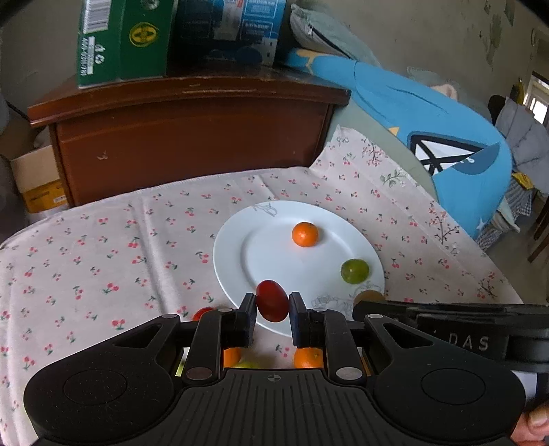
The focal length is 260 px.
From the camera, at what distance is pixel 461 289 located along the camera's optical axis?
30.0cm

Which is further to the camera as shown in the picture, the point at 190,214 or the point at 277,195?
the point at 277,195

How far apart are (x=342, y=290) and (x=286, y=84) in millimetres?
291

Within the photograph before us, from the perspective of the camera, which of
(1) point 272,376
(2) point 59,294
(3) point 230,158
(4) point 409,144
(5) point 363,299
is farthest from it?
(3) point 230,158

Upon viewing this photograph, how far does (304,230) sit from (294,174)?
16.9cm

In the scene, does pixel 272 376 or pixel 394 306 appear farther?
pixel 394 306

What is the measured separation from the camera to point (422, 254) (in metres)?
0.340

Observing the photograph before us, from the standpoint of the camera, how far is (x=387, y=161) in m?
0.360

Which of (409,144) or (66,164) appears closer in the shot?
(66,164)

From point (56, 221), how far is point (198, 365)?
34.9 cm

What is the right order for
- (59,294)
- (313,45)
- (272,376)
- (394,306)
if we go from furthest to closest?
(313,45)
(59,294)
(394,306)
(272,376)

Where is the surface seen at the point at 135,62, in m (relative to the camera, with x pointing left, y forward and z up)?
(0.160, 0.209, 0.200)

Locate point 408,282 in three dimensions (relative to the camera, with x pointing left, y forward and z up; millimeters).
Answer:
(-179, 309, -61)

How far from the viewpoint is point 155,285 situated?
0.794ft

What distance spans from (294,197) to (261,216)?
9.0 centimetres

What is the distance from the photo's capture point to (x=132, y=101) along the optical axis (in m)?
0.238

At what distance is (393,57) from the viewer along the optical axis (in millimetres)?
757

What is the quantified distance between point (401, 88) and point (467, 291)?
1.042 ft

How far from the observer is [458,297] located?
0.975ft

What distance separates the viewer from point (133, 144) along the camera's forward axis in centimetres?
28.9

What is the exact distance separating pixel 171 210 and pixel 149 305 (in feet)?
0.474

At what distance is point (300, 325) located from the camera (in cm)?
10.4

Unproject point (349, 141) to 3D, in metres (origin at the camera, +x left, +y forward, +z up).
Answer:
(-0.129, 0.412, 0.166)
